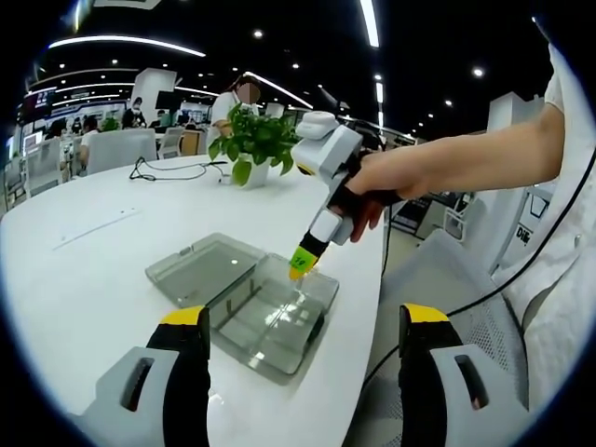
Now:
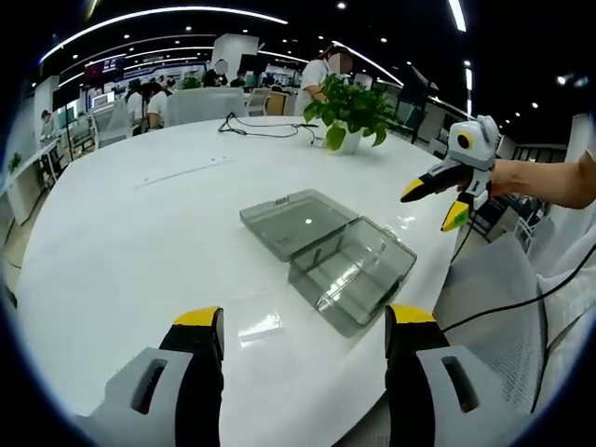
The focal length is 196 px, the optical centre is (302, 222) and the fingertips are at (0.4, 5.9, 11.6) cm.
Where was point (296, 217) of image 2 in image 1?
[203, 266]
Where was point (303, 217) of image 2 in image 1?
[210, 265]
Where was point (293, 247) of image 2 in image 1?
[203, 300]
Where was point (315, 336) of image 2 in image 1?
[249, 390]
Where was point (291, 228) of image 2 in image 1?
[199, 279]
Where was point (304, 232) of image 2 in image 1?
[212, 282]
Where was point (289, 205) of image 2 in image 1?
[194, 254]
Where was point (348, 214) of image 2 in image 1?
[256, 253]
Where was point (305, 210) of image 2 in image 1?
[212, 257]
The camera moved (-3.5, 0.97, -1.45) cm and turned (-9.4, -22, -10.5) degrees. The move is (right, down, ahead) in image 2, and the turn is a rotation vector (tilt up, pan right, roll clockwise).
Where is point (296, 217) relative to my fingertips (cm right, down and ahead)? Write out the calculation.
Match in image 1: (203, 266)
Lens distortion: too large to triangulate
Estimated depth: about 31.5 cm
Right of the camera = (x - centre x) * depth / focal length = (296 - 302) * 31.5 / 196 = -1.0 cm
Down from the camera = (y - centre y) * depth / focal length = (217 - 222) * 31.5 / 196 = -0.8 cm
From the fingertips = (right, down, depth) - fingertips = (-1.0, -0.8, 31.5) - (0.4, 5.9, 11.6) = (-1.4, -6.7, 19.9) cm
Between the fingers? no
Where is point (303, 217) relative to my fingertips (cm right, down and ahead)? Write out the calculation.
Match in image 1: (210, 265)
Lens distortion: too large to triangulate
Estimated depth: about 31.8 cm
Right of the camera = (x - centre x) * depth / focal length = (303 - 302) * 31.8 / 196 = 0.2 cm
Down from the camera = (y - centre y) * depth / focal length = (217 - 222) * 31.8 / 196 = -0.8 cm
From the fingertips = (right, down, depth) - fingertips = (0.2, -0.8, 31.8) - (0.4, 5.9, 11.6) = (-0.2, -6.7, 20.2) cm
Between the fingers? no
